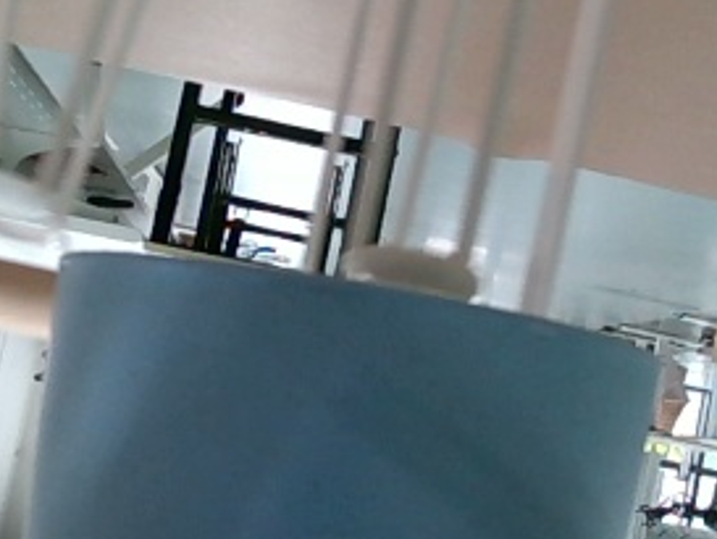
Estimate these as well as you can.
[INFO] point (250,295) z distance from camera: 9.8 centimeters
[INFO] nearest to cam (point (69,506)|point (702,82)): point (69,506)
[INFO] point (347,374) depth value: 9.7 centimeters
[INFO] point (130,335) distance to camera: 10.4 centimeters
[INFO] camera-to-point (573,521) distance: 10.7 centimeters
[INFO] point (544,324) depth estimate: 10.3 centimeters
